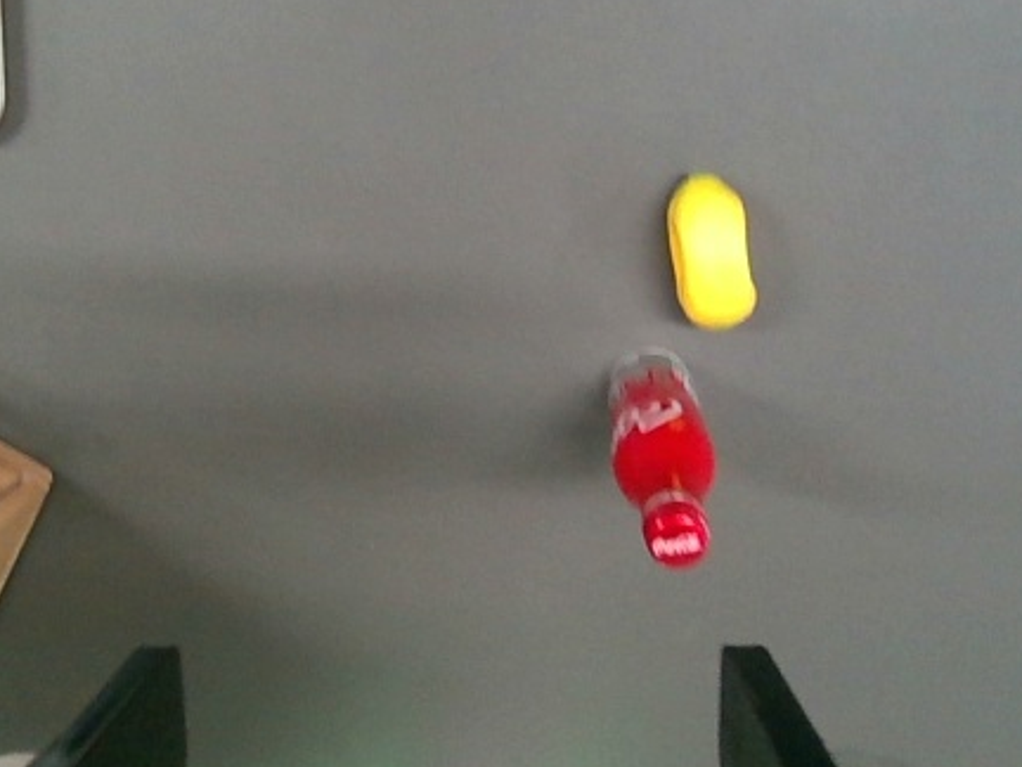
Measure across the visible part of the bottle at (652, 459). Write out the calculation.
True size ≈ 4.8 cm
Endpoints: (613, 462), (712, 455)
Apparent size = sqrt((712 - 613)^2 + (462 - 455)^2) = 99 px
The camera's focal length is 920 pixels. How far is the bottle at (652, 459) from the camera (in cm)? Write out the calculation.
Distance = focal length * true size / apparent size = 920 * 4.8 / 99 = 44.6 cm
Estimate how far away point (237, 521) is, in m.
0.62
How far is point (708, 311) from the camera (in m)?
0.50
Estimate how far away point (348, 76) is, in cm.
51.8
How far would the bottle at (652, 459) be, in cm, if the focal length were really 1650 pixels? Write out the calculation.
Distance = focal length * true size / apparent size = 1650 * 4.8 / 99 = 80.0 cm
